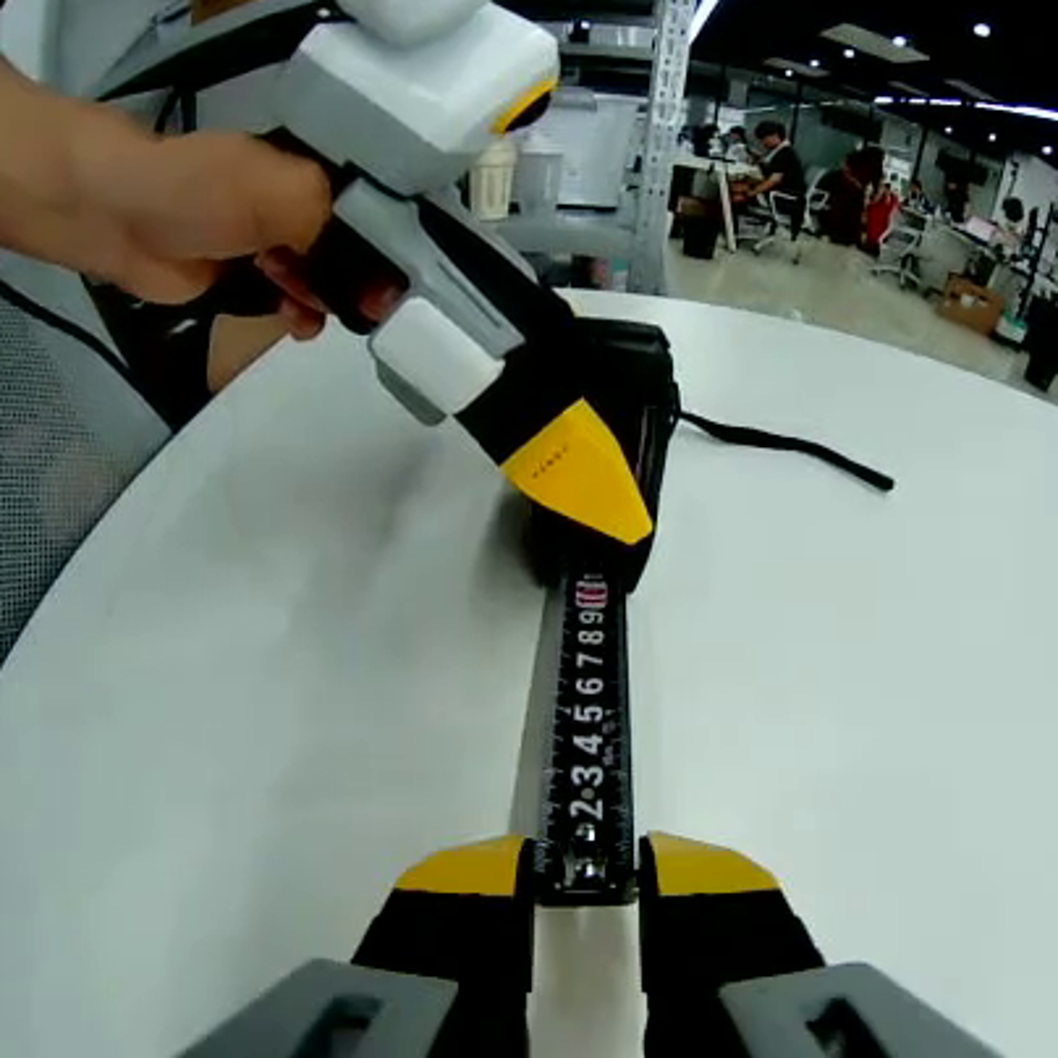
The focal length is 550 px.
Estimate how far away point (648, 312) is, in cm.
42.4
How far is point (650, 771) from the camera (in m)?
0.160
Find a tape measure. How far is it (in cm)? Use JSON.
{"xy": [587, 826], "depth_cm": 12.1}
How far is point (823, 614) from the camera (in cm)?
20.9
